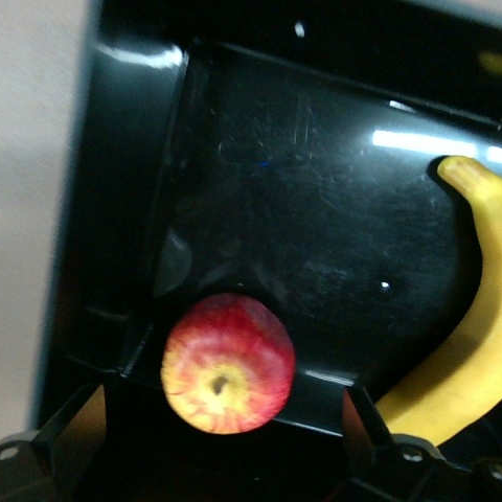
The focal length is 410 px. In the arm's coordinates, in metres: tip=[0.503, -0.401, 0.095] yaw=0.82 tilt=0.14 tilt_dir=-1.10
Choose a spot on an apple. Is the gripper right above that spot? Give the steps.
Apple: pixel (228, 360)
Going straight down, the gripper lands at: (231, 367)
Offset right in the picture ~ -0.001 m
Offset up in the picture ~ 0.004 m
Picture right, in the arm's axes = (cos(yaw), sin(yaw)) = (cos(0.82), sin(0.82)) = (0.682, 0.731)
Picture up, in the arm's axes = (-sin(yaw), cos(yaw)) = (-0.731, 0.682)
Move = offset right * picture right + offset up * picture up = -0.001 * (0.682, 0.731) + 0.004 * (-0.731, 0.682) = (-0.004, 0.002) m
New position = tip + move = (0.503, -0.401) + (-0.004, 0.002) = (0.499, -0.399) m
Distance to move = sqrt((-0.004)**2 + 0.002**2) = 0.004 m
Lined up (within 0.02 m)? 0.004 < 0.02, so yes
